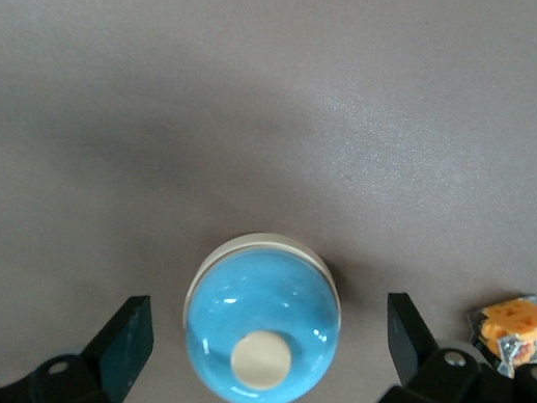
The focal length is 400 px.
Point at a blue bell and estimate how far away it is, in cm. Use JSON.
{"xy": [262, 331], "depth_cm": 13.3}
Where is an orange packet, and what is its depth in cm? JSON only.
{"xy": [527, 331], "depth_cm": 14.9}
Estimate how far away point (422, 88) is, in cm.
16.9
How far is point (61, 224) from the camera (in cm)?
16.7
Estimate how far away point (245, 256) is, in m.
0.152
